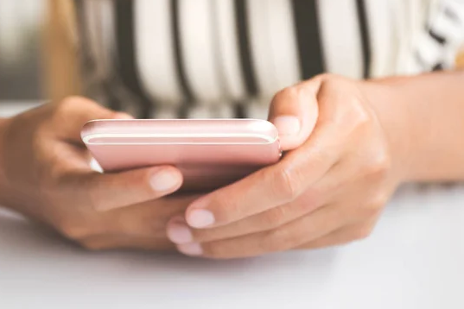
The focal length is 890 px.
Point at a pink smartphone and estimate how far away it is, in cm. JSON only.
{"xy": [185, 147], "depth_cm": 31.0}
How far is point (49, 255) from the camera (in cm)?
37.8
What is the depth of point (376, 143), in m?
0.358
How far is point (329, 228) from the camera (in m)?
0.361
